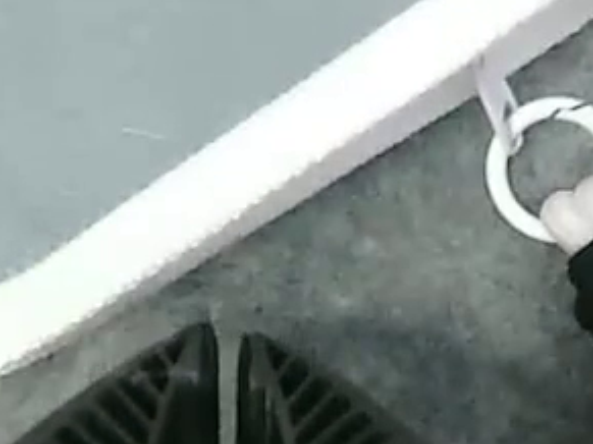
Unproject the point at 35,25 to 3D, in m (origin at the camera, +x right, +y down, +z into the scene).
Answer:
(-0.043, -0.032, 0.150)

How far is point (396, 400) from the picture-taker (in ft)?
0.454

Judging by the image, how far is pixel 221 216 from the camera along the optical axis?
0.134 m

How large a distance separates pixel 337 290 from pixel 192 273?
23 mm

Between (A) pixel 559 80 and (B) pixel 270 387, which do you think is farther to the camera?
(A) pixel 559 80

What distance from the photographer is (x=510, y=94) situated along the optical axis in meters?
0.146

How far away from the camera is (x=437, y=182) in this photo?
0.144 meters

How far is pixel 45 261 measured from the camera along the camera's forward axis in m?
0.137

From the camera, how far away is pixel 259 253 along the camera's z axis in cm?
14.3

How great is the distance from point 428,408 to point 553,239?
0.107 feet

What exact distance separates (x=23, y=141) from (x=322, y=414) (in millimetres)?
69

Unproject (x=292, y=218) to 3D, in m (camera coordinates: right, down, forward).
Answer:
(-0.001, 0.000, 0.144)

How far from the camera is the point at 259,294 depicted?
0.463 ft

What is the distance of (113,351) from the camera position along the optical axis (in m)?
0.140
